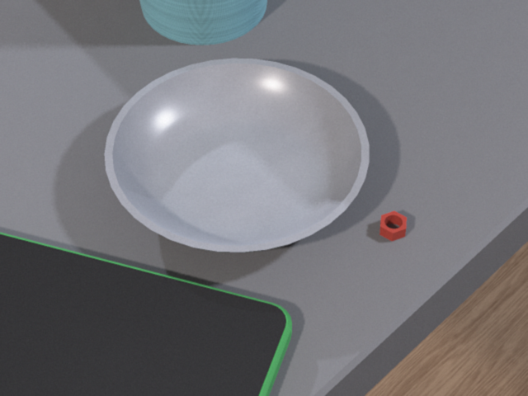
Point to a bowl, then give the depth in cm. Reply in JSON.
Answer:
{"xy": [237, 155], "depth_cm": 56.1}

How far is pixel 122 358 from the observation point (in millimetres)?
493

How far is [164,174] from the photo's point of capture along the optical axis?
55.4cm

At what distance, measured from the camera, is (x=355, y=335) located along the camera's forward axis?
1.671 feet

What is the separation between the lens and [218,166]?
55.8cm

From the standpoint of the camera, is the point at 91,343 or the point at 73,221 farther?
the point at 73,221

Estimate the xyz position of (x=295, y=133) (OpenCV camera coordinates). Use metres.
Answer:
(0.013, -0.026, 0.568)

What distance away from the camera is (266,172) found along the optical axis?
55.5cm

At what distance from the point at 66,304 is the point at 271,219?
0.278ft

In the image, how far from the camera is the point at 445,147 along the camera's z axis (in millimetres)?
570

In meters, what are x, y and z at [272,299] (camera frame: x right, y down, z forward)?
(0.003, 0.037, 0.520)

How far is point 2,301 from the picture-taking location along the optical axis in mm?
509

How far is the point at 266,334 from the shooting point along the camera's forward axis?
499 millimetres

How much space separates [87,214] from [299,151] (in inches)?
3.41

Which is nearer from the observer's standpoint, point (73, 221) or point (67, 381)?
point (67, 381)

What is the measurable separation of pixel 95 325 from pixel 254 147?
0.10m

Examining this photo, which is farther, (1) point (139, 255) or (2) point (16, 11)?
(2) point (16, 11)

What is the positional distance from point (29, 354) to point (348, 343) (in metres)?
0.11
